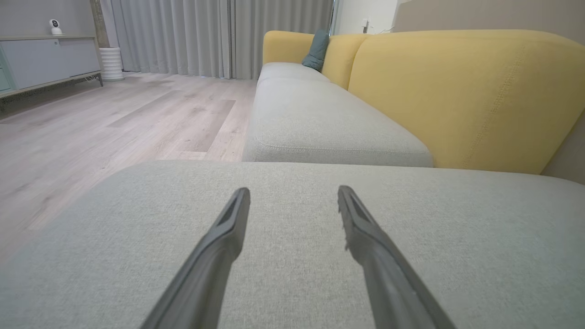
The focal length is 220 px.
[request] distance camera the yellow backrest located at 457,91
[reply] Around 63.5 cm
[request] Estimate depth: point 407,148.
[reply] Around 64.8 cm
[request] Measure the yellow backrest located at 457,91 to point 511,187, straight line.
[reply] Around 35.5 cm
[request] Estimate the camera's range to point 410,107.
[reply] Around 84.8 cm
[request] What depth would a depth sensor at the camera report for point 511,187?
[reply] Around 41.0 cm
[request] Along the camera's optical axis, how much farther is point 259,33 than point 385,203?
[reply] Around 291.6 cm
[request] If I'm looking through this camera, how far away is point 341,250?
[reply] Around 24.6 cm
